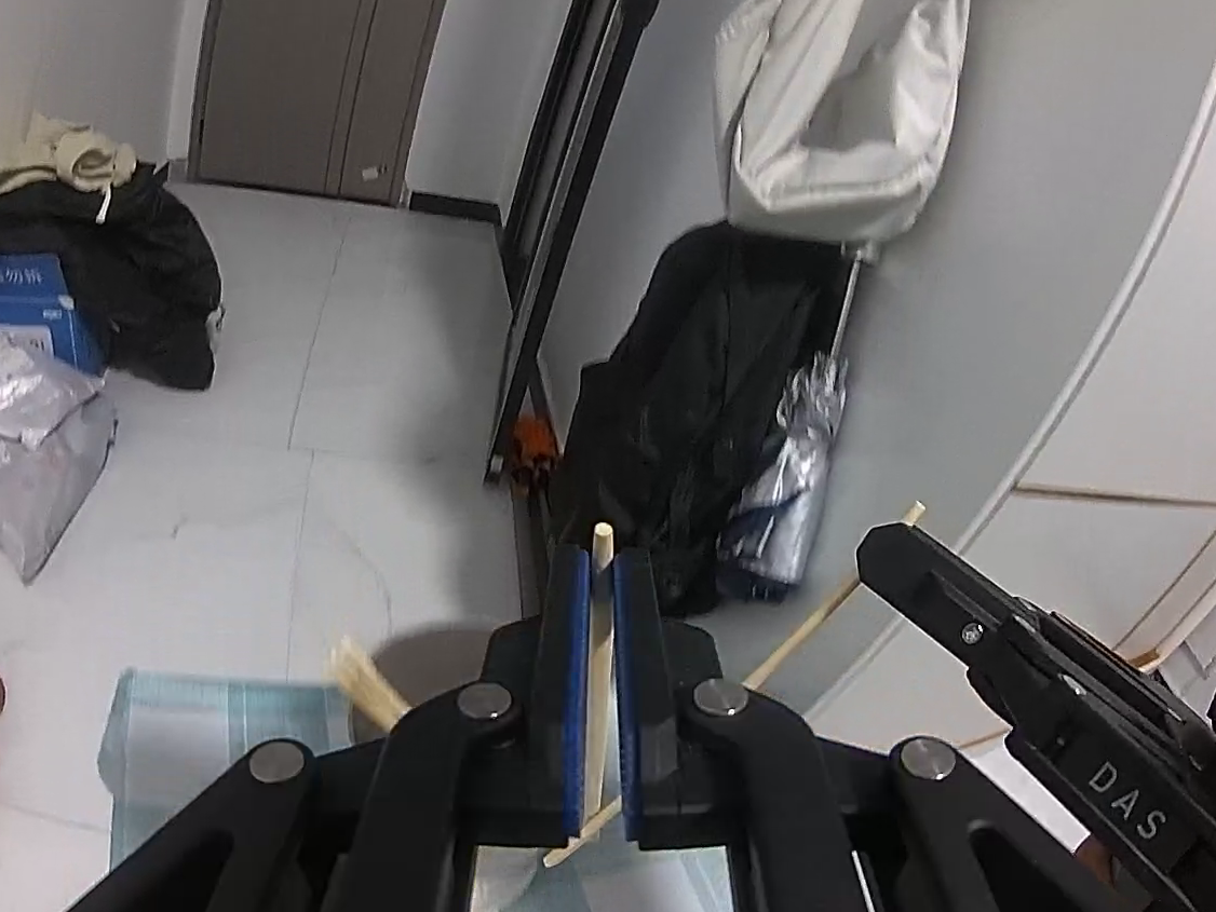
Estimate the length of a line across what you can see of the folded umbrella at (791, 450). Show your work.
True size ~ 22.5 cm
Edge pixels: (750, 597), (819, 355)
Size in the image = sqrt((819 - 750)**2 + (597 - 355)**2) = 252 px
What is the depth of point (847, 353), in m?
0.575
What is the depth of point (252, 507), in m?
1.052
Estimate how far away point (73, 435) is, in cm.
88.1
